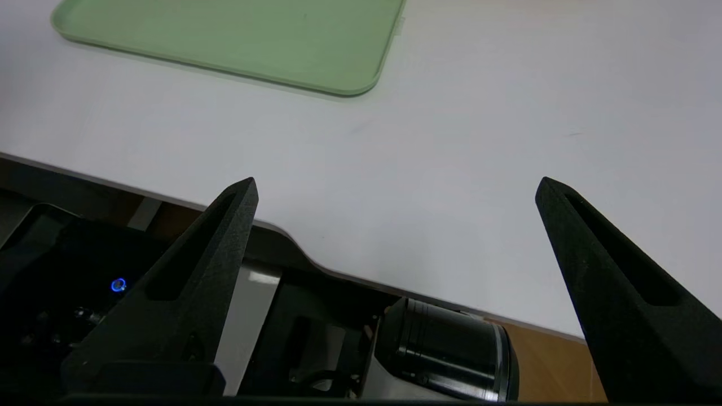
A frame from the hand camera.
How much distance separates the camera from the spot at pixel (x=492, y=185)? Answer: approx. 32.1 centimetres
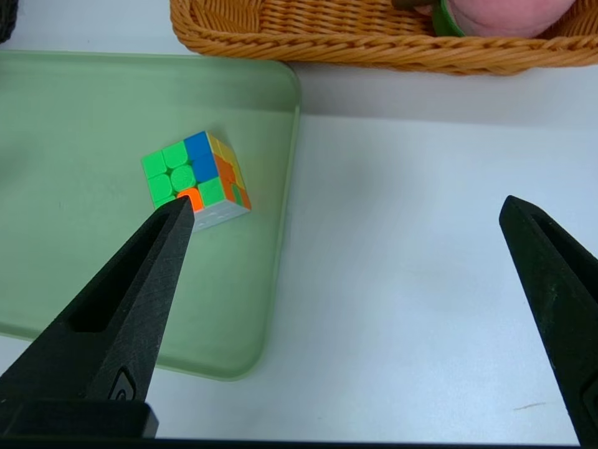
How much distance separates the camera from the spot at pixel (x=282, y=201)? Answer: approx. 33.8 centimetres
